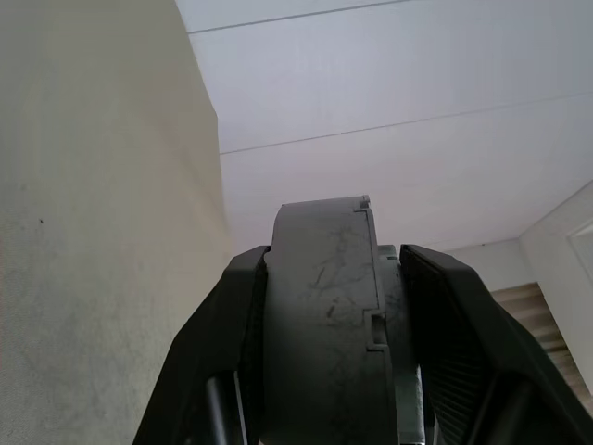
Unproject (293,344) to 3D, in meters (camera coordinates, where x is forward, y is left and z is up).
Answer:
(0.073, 0.000, -0.024)

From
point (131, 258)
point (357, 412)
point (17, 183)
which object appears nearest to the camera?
point (357, 412)

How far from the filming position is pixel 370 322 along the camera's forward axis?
0.237ft

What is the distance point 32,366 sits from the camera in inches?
7.15

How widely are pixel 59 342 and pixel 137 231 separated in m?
0.150

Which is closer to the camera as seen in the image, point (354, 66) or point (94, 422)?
point (94, 422)

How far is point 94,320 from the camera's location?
243mm

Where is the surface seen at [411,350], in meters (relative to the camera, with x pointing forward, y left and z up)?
(0.078, -0.025, -0.027)

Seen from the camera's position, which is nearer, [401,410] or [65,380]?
[401,410]

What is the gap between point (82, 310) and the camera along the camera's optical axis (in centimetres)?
23.1

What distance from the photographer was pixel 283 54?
815mm

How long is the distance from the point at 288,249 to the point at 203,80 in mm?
852

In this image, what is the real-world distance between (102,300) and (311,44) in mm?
725

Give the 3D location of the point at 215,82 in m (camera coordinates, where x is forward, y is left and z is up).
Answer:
(0.855, 0.186, 0.333)

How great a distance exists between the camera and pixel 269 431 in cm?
6.7

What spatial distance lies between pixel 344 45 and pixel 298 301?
2.761ft

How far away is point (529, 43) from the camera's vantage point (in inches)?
32.95

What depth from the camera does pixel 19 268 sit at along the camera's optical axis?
0.185 meters

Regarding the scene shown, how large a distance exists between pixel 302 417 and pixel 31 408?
0.179 metres

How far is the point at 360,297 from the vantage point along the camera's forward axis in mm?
77

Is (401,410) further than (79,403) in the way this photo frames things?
No

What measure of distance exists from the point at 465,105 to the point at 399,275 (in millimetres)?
1037

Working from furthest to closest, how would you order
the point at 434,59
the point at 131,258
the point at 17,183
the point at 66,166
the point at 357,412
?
the point at 434,59 > the point at 131,258 > the point at 66,166 > the point at 17,183 > the point at 357,412
